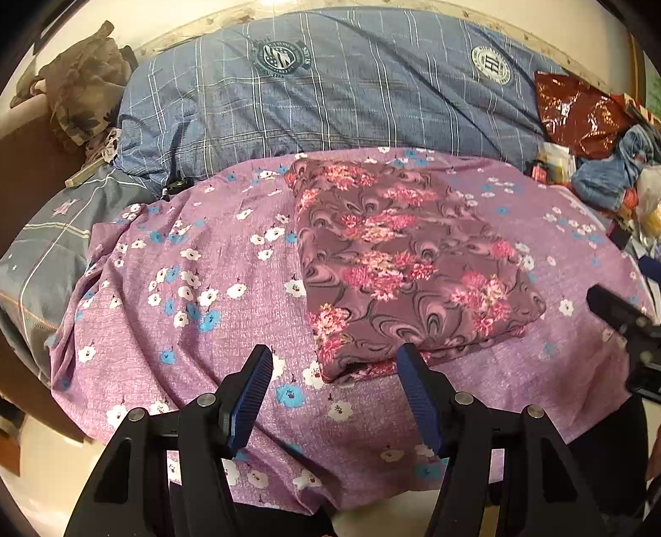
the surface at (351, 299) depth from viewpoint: 22.8 centimetres
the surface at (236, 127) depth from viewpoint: 57.8 centimetres
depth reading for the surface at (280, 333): 26.8 centimetres
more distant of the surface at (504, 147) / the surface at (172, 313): the surface at (504, 147)
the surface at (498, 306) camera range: 22.0 centimetres
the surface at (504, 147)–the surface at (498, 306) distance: 65.0 centimetres
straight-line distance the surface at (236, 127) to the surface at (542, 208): 75.3 centimetres
